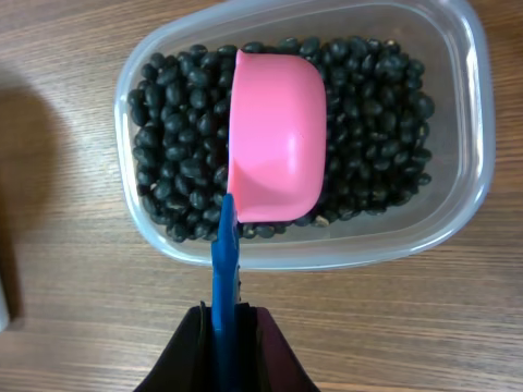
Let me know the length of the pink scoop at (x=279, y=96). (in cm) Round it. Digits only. 6
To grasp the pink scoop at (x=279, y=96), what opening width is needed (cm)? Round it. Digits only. 4
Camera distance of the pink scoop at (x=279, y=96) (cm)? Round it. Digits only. 13
